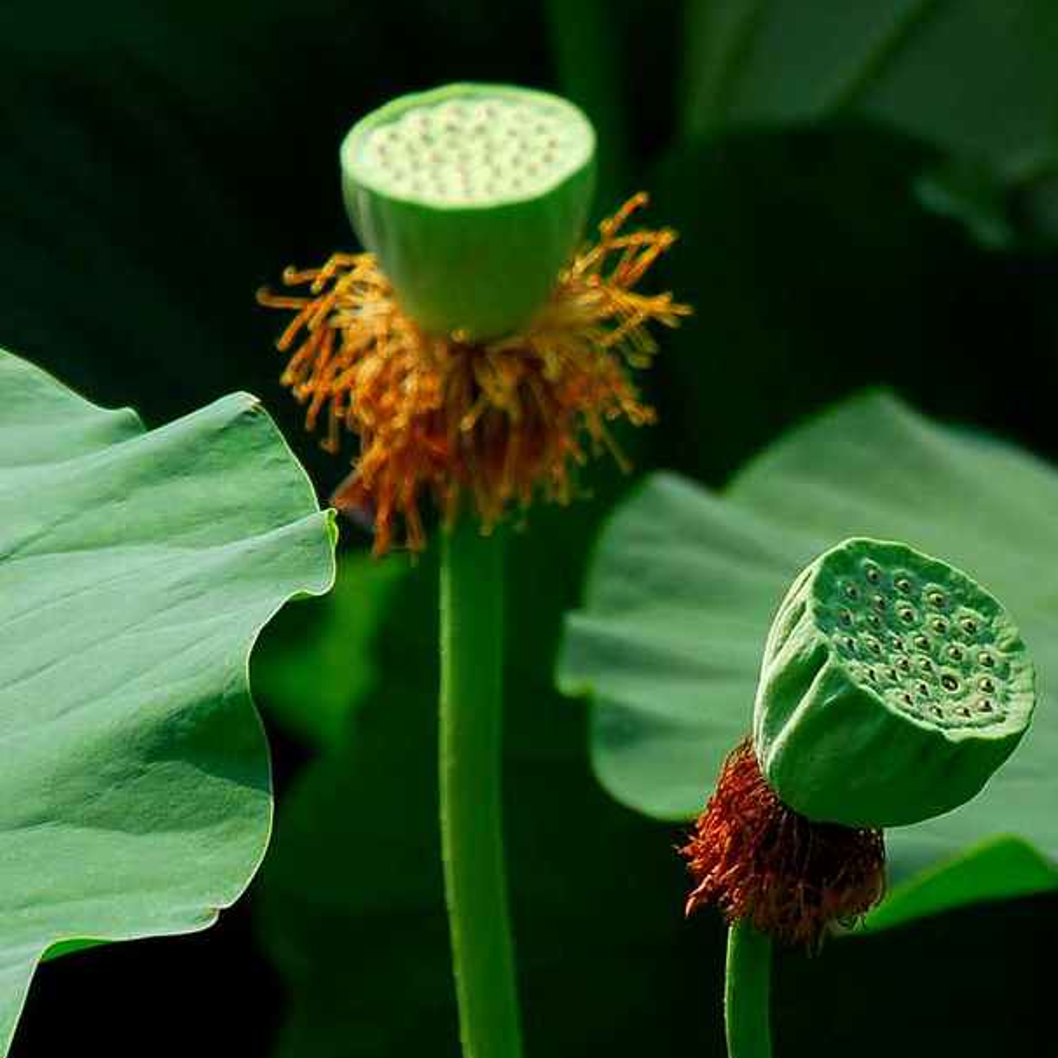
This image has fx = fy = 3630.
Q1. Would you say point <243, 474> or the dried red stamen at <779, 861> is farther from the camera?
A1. Point <243, 474>, I'd say.

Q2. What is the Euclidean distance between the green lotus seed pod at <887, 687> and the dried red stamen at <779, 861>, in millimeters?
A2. Best guess: 67 mm.

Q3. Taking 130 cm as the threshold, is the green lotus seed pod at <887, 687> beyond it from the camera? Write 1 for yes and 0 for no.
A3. 0

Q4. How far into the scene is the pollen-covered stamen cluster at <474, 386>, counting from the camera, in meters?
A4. 1.152 m from the camera.

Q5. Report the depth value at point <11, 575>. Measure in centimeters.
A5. Depth: 118.3 cm.

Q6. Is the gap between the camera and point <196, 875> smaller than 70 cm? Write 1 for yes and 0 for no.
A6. 0

